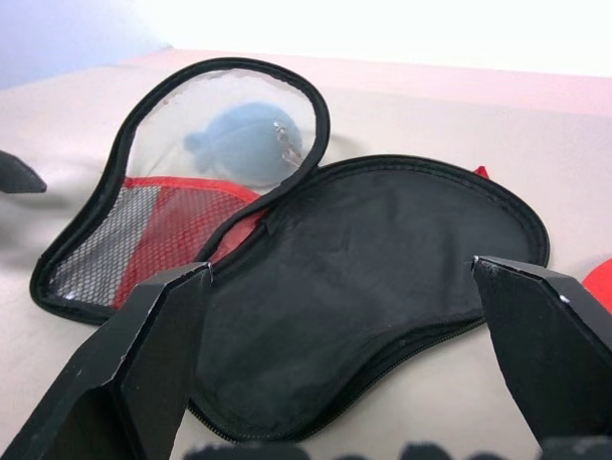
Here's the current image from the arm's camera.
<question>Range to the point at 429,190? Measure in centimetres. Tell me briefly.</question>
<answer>Around 25.6 cm.</answer>
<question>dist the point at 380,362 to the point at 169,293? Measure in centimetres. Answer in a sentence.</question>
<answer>They're about 10.9 cm apart.</answer>
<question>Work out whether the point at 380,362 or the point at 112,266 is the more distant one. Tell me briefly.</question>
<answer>The point at 112,266, I'd say.</answer>
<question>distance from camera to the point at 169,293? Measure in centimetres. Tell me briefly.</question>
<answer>Around 7.5 cm.</answer>
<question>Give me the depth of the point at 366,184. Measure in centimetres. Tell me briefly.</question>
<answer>Depth: 26.4 cm.</answer>
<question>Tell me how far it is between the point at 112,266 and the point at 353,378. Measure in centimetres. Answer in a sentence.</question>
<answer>That's roughly 15.0 cm.</answer>
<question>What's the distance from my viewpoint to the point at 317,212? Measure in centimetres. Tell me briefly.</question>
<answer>Close to 24.4 cm.</answer>
